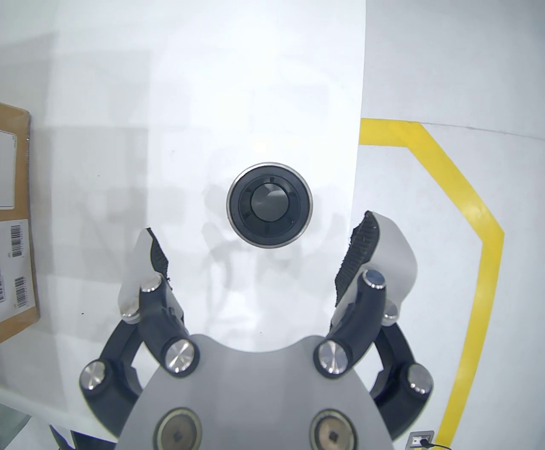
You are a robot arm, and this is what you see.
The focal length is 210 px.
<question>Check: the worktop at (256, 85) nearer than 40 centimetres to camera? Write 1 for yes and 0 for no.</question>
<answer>1</answer>
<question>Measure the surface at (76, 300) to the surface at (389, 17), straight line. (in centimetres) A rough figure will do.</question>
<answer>118 centimetres</answer>
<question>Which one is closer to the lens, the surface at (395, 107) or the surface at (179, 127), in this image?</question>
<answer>the surface at (179, 127)</answer>
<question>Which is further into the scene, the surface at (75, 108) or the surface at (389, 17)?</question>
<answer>the surface at (389, 17)</answer>
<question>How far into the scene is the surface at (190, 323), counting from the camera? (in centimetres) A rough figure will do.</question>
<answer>20 centimetres</answer>
